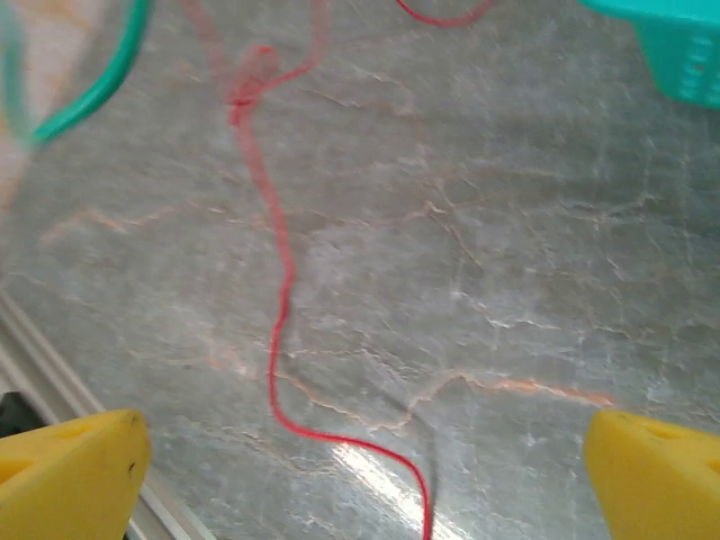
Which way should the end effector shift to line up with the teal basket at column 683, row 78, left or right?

right

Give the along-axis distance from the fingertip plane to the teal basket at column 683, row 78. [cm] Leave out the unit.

12.4

